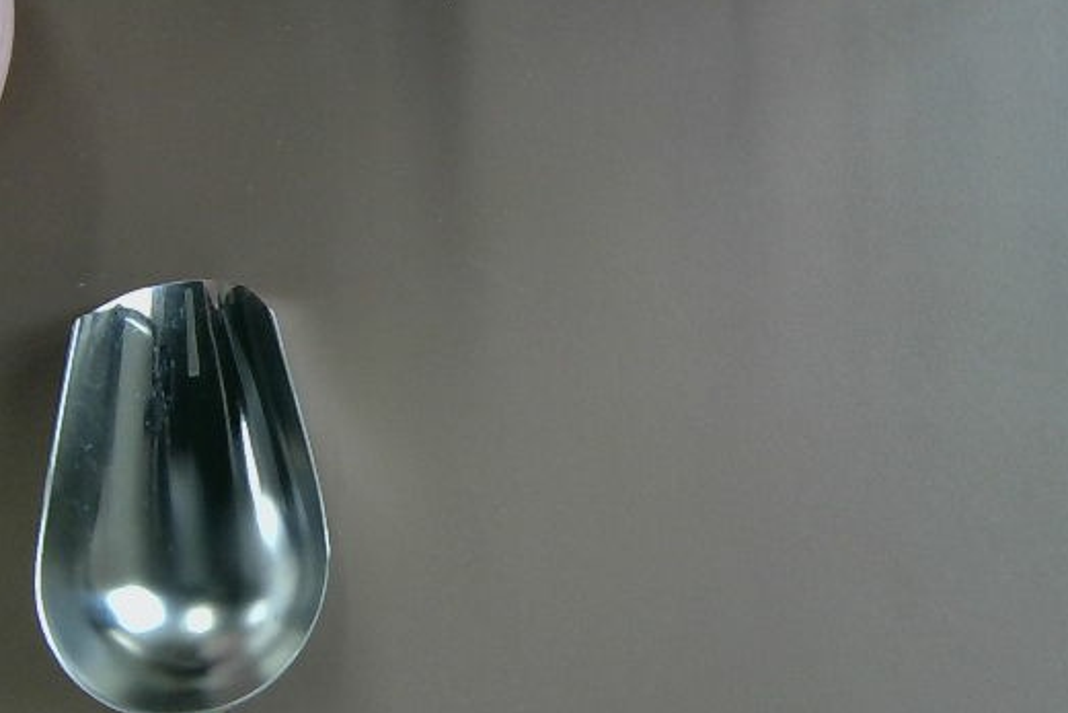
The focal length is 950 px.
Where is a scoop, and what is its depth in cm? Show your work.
Position in the image: (185, 522)
Edge pixels: (37, 535), (330, 573)
Size in pixels = sqrt((330 - 37)^2 + (573 - 535)^2) = 295 px
Real size: about 10.2 cm
Depth = focal length * real size / size in pixels = 950 * 10.2 / 295 = 32.8 cm
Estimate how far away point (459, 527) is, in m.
0.37
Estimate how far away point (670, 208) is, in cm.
37.1
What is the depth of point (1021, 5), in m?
0.38
